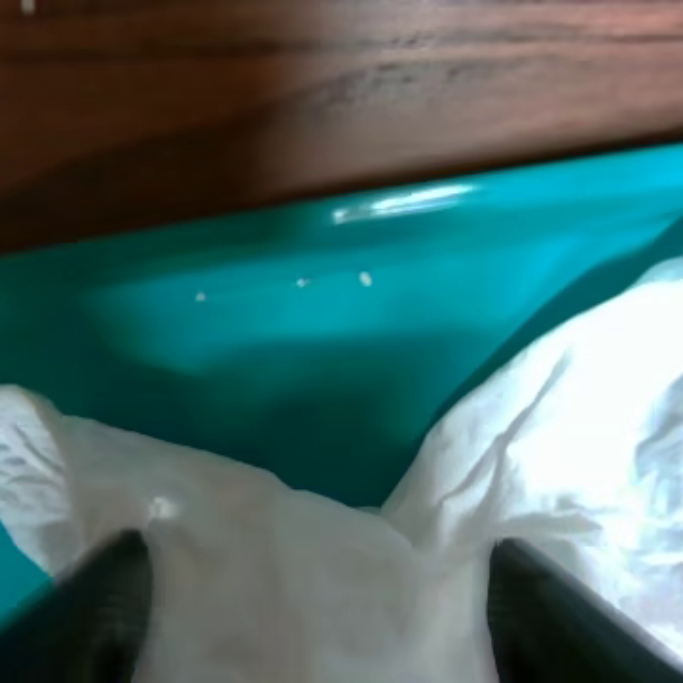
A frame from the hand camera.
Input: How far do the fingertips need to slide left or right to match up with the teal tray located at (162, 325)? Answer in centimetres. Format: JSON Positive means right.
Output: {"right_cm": -2.7}
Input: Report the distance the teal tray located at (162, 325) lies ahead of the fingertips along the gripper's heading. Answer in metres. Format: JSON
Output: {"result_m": 0.027}
